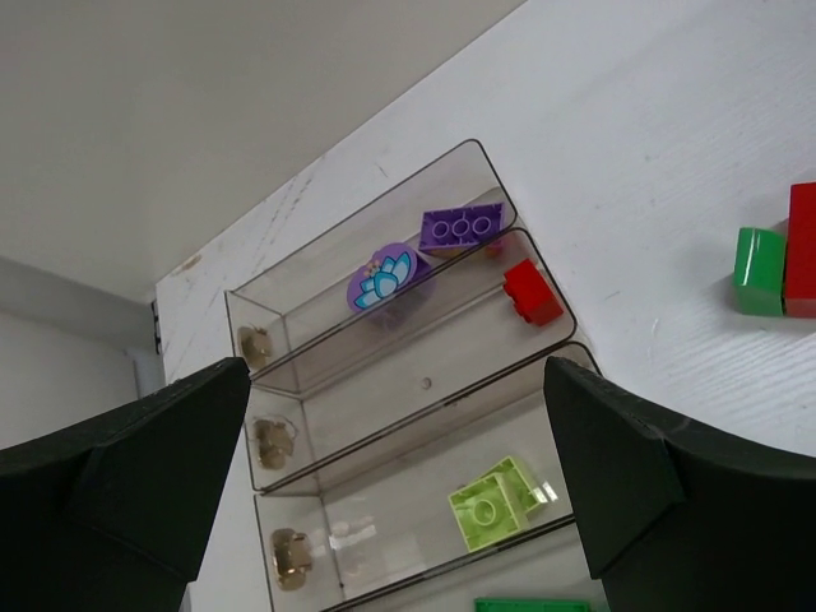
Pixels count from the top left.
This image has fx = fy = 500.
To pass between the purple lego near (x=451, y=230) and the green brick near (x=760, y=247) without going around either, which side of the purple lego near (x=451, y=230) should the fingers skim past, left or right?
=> Right
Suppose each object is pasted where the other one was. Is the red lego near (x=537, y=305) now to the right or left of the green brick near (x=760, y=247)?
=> Right
